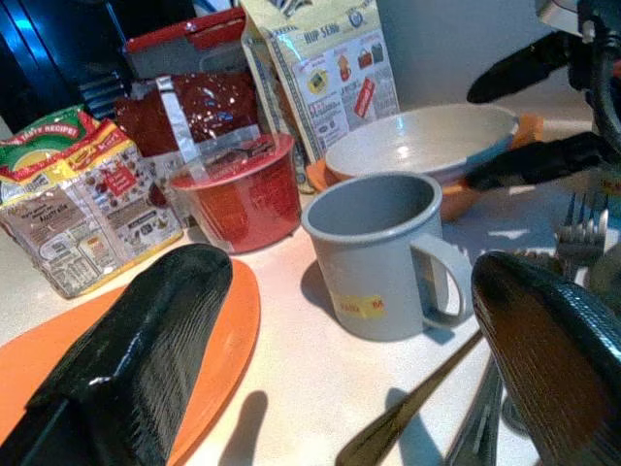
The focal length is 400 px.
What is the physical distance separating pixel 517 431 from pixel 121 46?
1.840 feet

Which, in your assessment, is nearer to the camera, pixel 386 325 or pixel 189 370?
pixel 189 370

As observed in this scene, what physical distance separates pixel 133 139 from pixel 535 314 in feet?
1.441

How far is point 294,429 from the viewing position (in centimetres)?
20.2

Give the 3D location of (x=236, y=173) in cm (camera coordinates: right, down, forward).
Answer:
(-6.9, -5.1, 34.4)

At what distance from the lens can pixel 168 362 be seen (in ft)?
0.223

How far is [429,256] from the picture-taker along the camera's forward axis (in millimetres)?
196

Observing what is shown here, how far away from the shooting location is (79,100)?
1.578 ft

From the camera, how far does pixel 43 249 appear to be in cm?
36.7

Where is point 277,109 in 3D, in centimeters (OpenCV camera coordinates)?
(-4.0, -13.4, 42.9)

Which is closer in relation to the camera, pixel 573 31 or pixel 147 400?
pixel 147 400

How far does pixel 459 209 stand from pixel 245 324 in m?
0.180

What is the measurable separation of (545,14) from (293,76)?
0.833 ft

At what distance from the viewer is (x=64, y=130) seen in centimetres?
43.4

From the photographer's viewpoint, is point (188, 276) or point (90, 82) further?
point (90, 82)

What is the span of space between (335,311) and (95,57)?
451 mm

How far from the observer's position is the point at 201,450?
0.206 metres

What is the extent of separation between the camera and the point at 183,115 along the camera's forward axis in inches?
16.42

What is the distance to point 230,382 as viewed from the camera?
0.736 feet

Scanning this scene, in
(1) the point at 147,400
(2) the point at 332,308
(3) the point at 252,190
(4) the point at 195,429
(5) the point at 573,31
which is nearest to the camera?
(1) the point at 147,400

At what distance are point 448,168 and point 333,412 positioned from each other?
170 millimetres

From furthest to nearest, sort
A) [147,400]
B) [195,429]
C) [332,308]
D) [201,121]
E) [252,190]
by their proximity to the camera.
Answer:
1. [201,121]
2. [252,190]
3. [332,308]
4. [195,429]
5. [147,400]

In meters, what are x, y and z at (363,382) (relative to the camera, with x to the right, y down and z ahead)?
(0.027, 0.083, 0.216)
